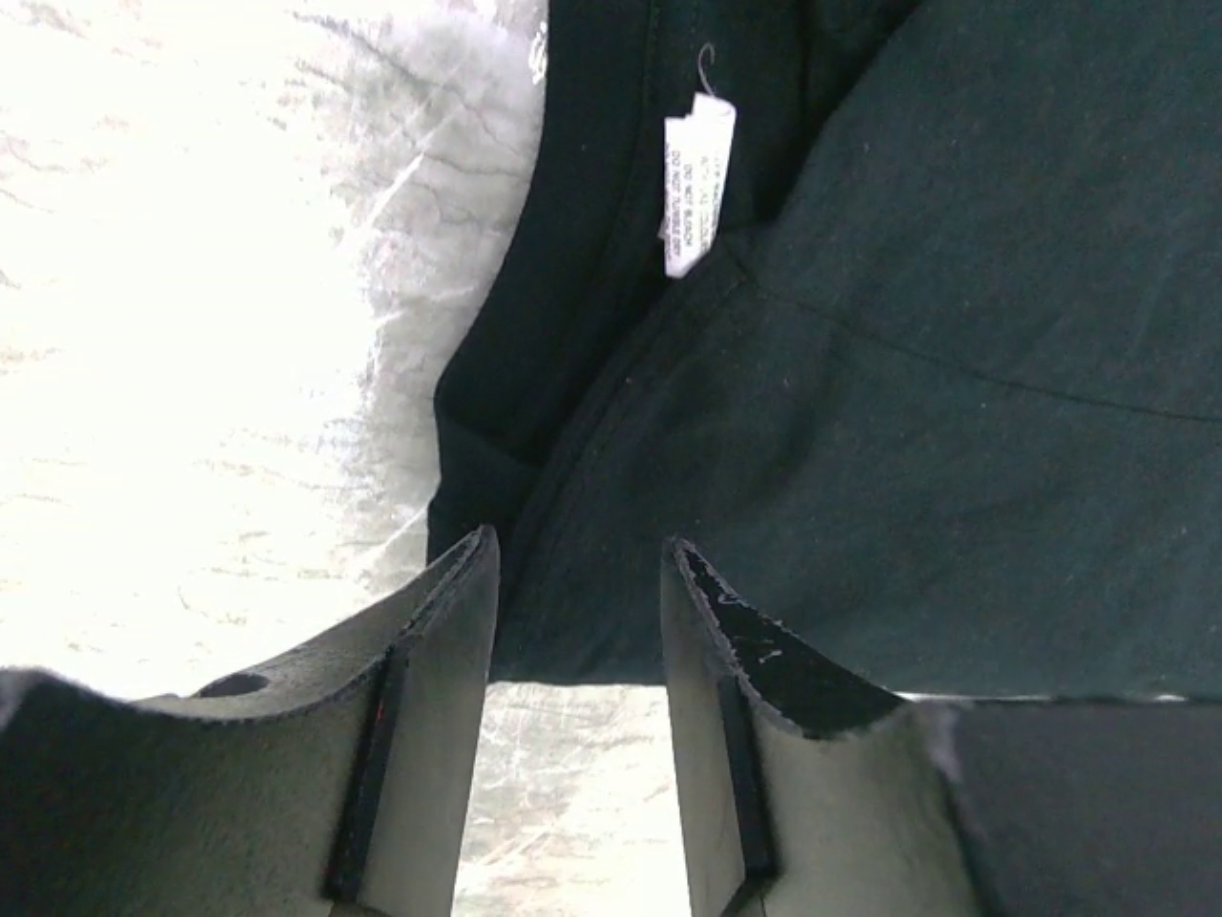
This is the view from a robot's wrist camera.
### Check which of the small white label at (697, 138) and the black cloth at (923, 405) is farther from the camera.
The black cloth is further away.

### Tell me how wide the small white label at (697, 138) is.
My estimate is 0.4 in.

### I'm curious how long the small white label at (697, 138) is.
I'd say 1.3 in.

